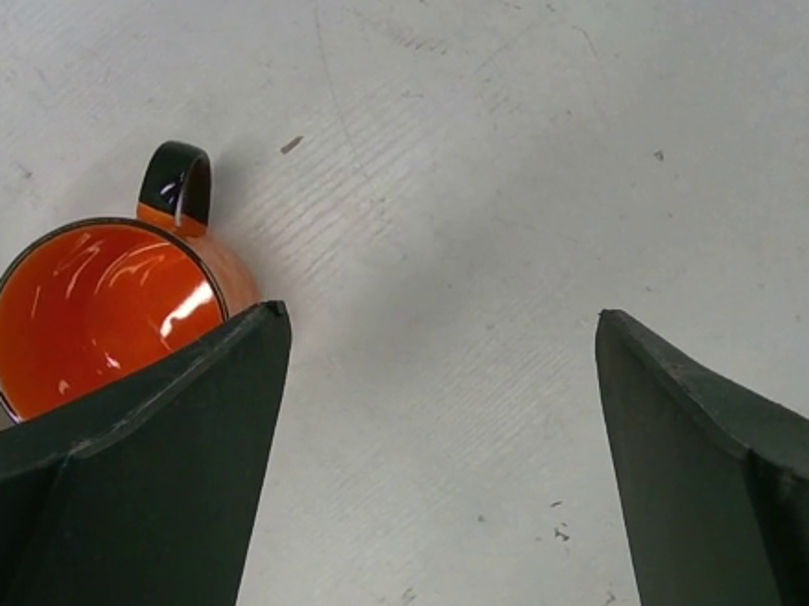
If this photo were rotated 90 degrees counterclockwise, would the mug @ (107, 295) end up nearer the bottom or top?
bottom
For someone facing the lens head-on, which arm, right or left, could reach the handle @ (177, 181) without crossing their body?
right
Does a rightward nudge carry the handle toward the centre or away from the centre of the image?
toward the centre
